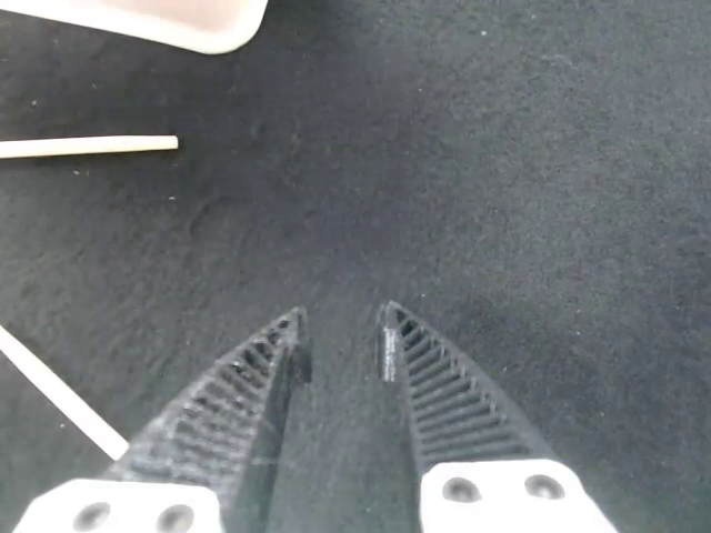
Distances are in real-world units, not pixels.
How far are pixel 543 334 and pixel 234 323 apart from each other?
10.5cm

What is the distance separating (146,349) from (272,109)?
9.8 centimetres

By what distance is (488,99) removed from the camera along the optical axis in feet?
0.629

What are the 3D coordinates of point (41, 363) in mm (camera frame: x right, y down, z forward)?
(-104, 35, 171)

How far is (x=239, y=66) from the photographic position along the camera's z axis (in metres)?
0.196

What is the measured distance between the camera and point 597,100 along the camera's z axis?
191mm

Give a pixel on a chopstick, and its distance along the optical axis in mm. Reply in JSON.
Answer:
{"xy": [89, 144], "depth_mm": 189}

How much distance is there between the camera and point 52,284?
6.99 inches

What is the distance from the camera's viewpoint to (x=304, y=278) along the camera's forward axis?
177mm

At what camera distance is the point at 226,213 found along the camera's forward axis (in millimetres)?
183

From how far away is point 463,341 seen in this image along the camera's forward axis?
172mm

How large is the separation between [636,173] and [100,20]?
21.1 cm

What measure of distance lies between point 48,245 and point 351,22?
141mm

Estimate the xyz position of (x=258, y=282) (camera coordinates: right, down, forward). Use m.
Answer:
(-0.032, 0.008, 0.177)

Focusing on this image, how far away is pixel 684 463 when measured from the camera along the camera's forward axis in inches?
6.37
